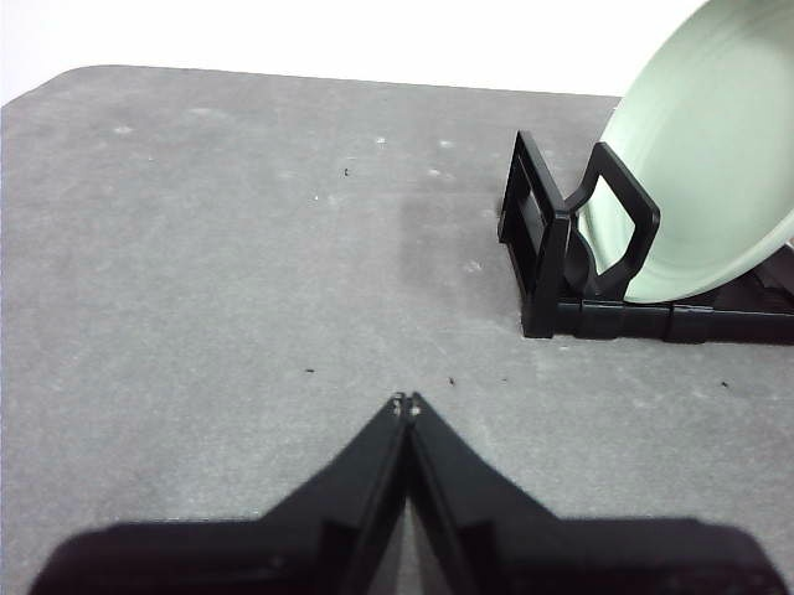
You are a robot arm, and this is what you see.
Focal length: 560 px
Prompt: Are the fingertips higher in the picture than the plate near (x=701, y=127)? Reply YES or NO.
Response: NO

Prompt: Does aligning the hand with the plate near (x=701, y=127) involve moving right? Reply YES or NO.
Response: YES

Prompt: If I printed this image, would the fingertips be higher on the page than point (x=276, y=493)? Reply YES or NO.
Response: YES

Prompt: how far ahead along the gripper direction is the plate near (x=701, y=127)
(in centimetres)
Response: 24.5 cm

